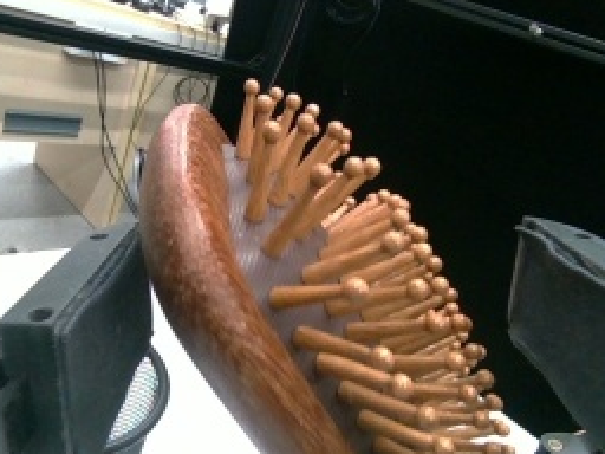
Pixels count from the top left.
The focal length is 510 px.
Can you tell me which is farther away, the spot at pixel <523, 190> or the spot at pixel <272, 388>? Reply in plain English.

It's the spot at pixel <523, 190>.

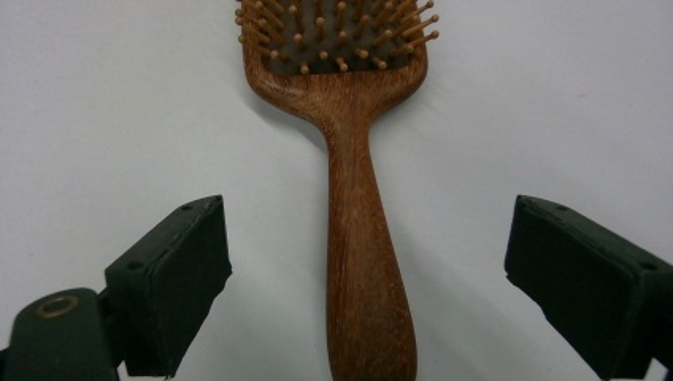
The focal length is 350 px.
Can you tell me which is farther away, the spot at pixel <397, 45> or the spot at pixel <618, 88>? Reply in plain English.

It's the spot at pixel <618, 88>.

